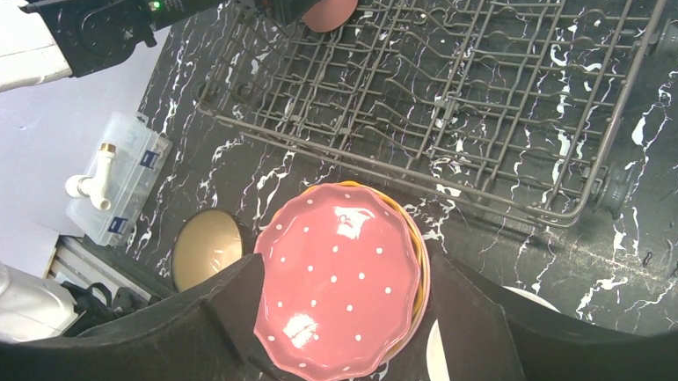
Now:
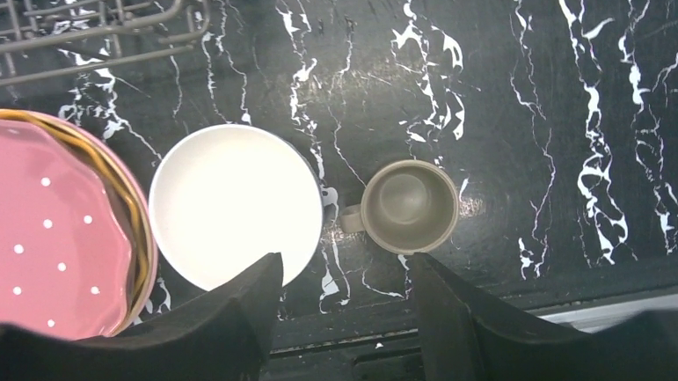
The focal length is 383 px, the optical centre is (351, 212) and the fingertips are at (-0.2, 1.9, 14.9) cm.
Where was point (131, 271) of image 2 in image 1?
[393, 346]
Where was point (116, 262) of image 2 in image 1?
[388, 329]
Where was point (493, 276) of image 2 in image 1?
out of view
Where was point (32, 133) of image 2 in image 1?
[396, 219]
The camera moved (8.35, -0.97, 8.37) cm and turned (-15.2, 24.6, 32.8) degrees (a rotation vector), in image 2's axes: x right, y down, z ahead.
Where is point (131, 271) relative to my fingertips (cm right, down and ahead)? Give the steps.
Match in image 1: (393, 346)
Lens distortion: small
With the camera's turn undone = (393, 346) rotated by (15.2, -24.6, -32.8) degrees = (271, 248)
Parallax in x = 271 - 131 = 140 px
Pixels from centre = 271 - 351 = -80 px
Depth = (focal length × move right - pixels from centre × move ahead) / parallax = (383 × 8.35 - (-80) × 8.37) / 140 = (3198.05 - (-669.6)) / 140 = 3867.65 / 140 = 27.6 cm
Right of the camera ≈ -16.1 cm
Down from the camera ≈ 4.3 cm
Offset = (right, down, depth) - fingertips = (-16.1, 4.3, 27.6) - (-0.2, 1.9, 14.9) = (-15.9, 2.4, 12.7) cm
Between the fingers? no
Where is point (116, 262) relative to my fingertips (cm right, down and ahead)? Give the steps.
Match in image 1: (388, 329)
Lens distortion: small
With the camera's turn undone = (388, 329) rotated by (15.2, -24.6, -32.8) degrees = (258, 238)
Parallax in x = 258 - 116 = 142 px
Pixels from centre = 258 - 351 = -93 px
Depth = (focal length × move right - pixels from centre × move ahead) / parallax = (383 × 8.35 - (-93) × 8.37) / 142 = (3198.05 - (-778.41)) / 142 = 3976.46 / 142 = 28.0 cm
Right of the camera ≈ -17.4 cm
Down from the camera ≈ 3.7 cm
Offset = (right, down, depth) - fingertips = (-17.4, 3.7, 28.0) - (-0.2, 1.9, 14.9) = (-17.2, 1.8, 13.1) cm
Between the fingers? no
